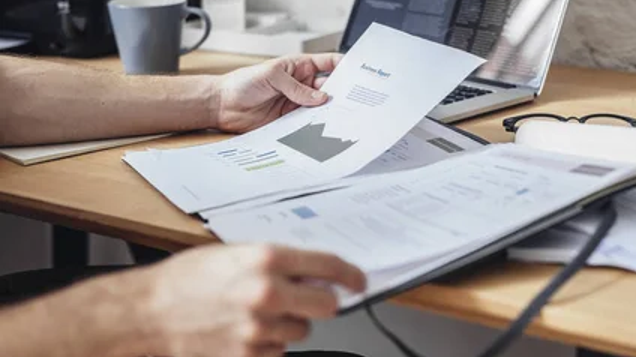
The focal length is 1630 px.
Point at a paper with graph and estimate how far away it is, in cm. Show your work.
Location: (317, 132)
Edges: (167, 195), (470, 54)
Size in pixels = √((470 − 167)² + (195 − 54)²) = 334 px
True size ≈ 25.4 cm
Distance from the camera = focal length × true size ÷ size in pixels = 1630 × 25.4 ÷ 334 = 124.0 cm
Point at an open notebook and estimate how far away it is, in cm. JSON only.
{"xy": [446, 207], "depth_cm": 107.4}
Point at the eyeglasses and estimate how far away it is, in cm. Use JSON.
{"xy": [554, 117], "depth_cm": 136.2}
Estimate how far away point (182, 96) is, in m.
1.340
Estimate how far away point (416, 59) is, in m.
1.273
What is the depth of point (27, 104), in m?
1.297
